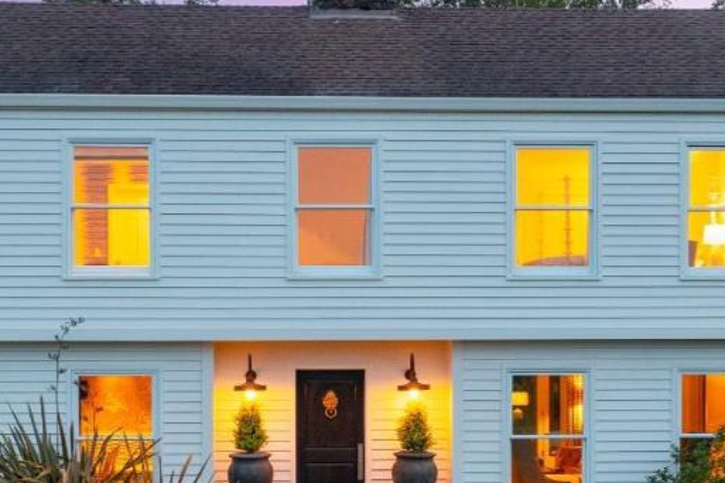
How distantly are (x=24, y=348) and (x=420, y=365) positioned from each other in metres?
4.88

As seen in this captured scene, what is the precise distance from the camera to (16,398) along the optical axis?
496 inches

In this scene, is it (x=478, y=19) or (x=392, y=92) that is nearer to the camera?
(x=392, y=92)

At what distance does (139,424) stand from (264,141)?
147 inches

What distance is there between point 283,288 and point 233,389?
146cm

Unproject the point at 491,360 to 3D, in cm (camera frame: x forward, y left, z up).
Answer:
(1308, -157, -147)

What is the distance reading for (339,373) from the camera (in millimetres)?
13379

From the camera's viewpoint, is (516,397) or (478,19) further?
(478,19)

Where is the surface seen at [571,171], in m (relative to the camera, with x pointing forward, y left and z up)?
(13.43, -2.56, 0.83)

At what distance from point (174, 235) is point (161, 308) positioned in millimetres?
890

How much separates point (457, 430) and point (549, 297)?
1947 millimetres

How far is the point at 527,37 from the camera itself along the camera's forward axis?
589 inches

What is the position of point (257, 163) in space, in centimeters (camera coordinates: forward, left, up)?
(1297, 126, 92)

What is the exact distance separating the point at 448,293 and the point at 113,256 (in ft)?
13.3

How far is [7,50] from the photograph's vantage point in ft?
45.3

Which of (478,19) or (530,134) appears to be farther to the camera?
(478,19)

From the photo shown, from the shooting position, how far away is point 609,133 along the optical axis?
43.6 ft

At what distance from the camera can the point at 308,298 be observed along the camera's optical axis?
12.8 meters

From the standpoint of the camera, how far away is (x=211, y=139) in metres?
12.9

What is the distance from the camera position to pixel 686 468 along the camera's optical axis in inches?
487

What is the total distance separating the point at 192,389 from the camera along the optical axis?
12.8m
